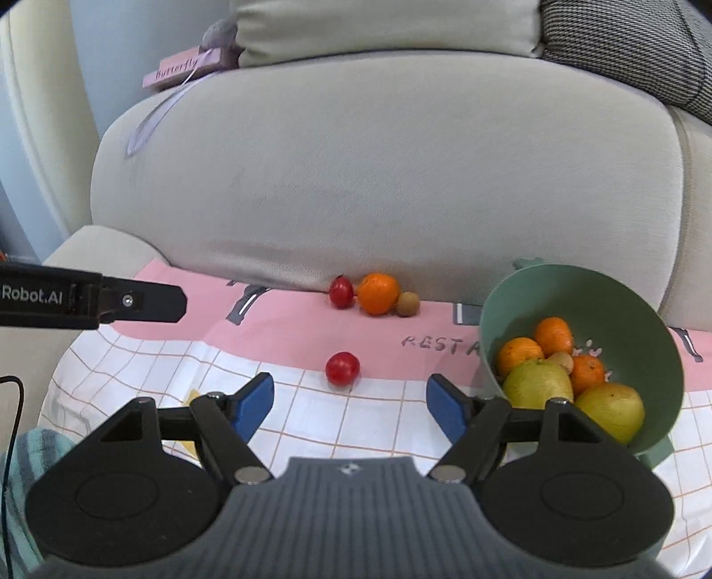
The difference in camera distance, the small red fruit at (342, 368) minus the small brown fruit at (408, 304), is -72 millimetres.
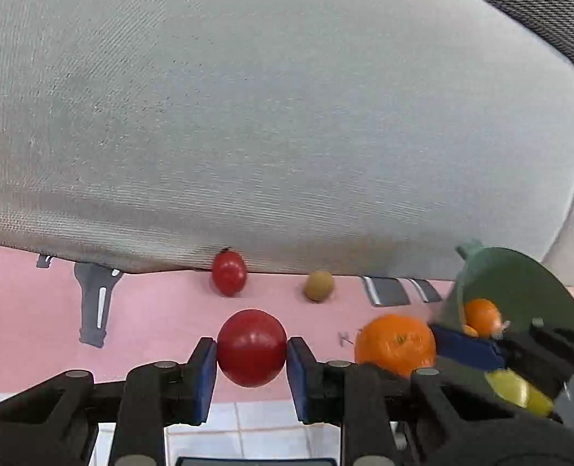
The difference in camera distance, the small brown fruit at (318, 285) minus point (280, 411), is 84 millimetres.
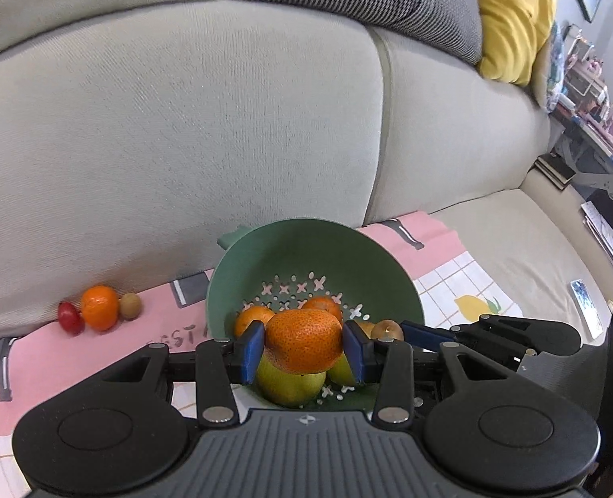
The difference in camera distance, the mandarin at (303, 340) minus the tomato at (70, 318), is -100 millimetres.
